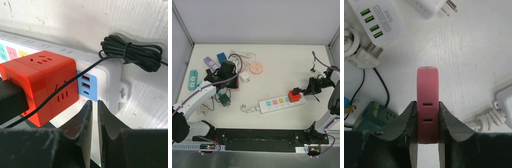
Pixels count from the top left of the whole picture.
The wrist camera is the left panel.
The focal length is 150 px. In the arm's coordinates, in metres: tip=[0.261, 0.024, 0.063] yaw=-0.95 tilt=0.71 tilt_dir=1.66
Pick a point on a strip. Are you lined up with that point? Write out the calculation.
Strip: at (107, 75)
Going straight down, the gripper lands at: (106, 91)
Error right in the picture: about 0.000 m
Error up in the picture: about 0.020 m
Picture right, in the arm's axes = (cos(yaw), sin(yaw)) = (cos(-0.95), sin(-0.95)) = (0.582, -0.813)
Picture up, in the arm's axes = (-sin(yaw), cos(yaw)) = (0.813, 0.582)
Move = error right * picture right + error up * picture up = 0.000 * (0.582, -0.813) + 0.020 * (0.813, 0.582) = (0.016, 0.012) m
Target = tip + move = (0.261, 0.024) + (0.016, 0.012) = (0.277, 0.036) m
Length of the move = sqrt(0.016^2 + 0.012^2) = 0.02000 m
Lined up (within 0.02 m)? 0.02000 >= 0.02, so no
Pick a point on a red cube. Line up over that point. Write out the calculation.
Red cube: at (42, 80)
Going straight down, the gripper lands at: (106, 91)
Error right in the picture: about -0.041 m
Error up in the picture: about 0.022 m
Picture right, in the arm's axes = (cos(yaw), sin(yaw)) = (cos(-0.95), sin(-0.95)) = (0.582, -0.813)
Picture up, in the arm's axes = (-sin(yaw), cos(yaw)) = (0.813, 0.582)
Move = error right * picture right + error up * picture up = -0.041 * (0.582, -0.813) + 0.022 * (0.813, 0.582) = (-0.006, 0.046) m
Target = tip + move = (0.261, 0.024) + (-0.006, 0.046) = (0.255, 0.070) m
Length of the move = sqrt((-0.006)^2 + 0.046^2) = 0.046 m
Lined up to begin with (within 0.02 m)? 0.046 >= 0.02, so no
